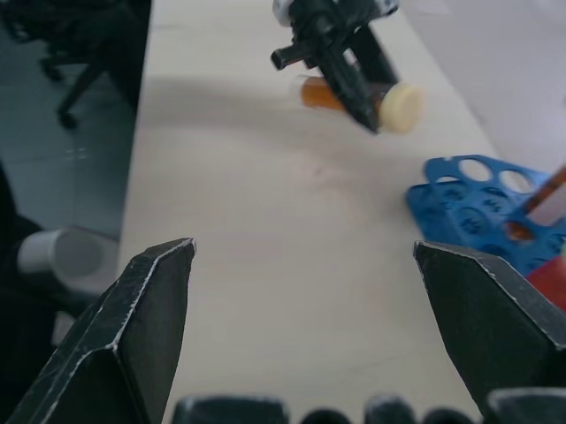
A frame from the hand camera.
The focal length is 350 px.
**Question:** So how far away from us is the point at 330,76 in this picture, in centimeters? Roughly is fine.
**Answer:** About 28 cm.

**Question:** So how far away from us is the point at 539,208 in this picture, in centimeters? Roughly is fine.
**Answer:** About 27 cm.

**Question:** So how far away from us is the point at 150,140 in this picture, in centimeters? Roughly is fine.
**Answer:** About 35 cm.

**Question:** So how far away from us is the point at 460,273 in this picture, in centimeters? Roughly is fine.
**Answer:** About 8 cm.

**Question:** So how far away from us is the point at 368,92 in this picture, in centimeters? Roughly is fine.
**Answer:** About 28 cm.

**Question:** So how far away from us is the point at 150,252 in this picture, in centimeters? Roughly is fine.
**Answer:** About 8 cm.

